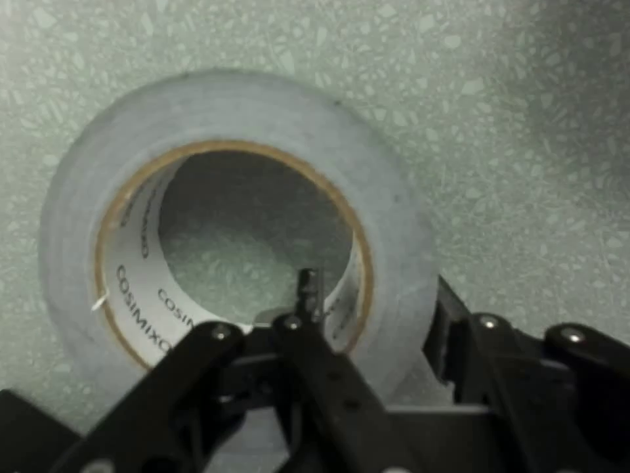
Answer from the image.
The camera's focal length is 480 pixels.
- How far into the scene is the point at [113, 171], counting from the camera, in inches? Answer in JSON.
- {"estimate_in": 5.3}
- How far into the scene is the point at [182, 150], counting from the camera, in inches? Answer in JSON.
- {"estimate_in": 5.3}
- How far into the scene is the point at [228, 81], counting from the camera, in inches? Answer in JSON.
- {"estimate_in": 5.1}
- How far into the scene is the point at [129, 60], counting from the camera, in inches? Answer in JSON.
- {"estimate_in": 6.7}
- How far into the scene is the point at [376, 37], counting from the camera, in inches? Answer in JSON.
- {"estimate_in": 6.6}
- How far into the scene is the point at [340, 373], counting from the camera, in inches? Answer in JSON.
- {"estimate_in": 3.9}
